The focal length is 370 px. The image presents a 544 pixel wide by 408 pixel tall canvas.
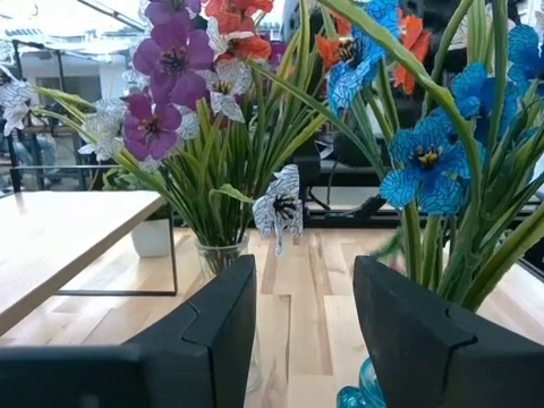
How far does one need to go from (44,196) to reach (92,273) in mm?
170

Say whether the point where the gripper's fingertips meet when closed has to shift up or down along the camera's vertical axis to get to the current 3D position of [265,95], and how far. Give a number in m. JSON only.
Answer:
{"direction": "up", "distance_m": 0.092}

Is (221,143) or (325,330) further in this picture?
(325,330)

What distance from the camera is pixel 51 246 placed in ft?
0.979

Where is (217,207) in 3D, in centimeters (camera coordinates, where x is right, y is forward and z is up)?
(-4.4, 29.6, -0.3)

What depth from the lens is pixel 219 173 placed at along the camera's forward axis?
0.885 feet

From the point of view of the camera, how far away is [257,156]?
10.55 inches

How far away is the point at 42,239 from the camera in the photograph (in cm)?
31.3

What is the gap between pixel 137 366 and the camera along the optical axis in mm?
35

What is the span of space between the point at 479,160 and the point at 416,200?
0.026m

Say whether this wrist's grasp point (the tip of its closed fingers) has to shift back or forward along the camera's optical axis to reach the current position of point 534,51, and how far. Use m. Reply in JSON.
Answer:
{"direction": "forward", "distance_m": 0.024}

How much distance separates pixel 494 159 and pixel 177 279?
49.7 cm

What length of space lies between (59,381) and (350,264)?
596 mm

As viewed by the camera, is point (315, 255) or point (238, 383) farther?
point (315, 255)

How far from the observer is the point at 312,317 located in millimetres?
456

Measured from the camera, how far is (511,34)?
136mm

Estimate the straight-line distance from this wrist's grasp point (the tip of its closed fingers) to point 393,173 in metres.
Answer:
0.058

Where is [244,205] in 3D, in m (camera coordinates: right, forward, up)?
(-0.023, 0.299, -0.001)

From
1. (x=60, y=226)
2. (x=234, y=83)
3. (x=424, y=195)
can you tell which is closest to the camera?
(x=424, y=195)

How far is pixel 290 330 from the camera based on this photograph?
16.92 inches

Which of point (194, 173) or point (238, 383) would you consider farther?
point (194, 173)

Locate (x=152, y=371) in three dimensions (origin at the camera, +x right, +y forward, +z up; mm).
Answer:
(-12, 37, -17)

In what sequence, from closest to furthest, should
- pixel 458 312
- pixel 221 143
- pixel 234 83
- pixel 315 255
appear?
1. pixel 458 312
2. pixel 234 83
3. pixel 221 143
4. pixel 315 255

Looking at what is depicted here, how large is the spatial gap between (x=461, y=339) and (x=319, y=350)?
0.362m

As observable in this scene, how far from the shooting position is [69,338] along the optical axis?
0.417 metres

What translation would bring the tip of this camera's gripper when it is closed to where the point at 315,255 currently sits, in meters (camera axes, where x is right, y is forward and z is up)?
(0.066, 0.533, -0.070)

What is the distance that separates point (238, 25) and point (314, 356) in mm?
324
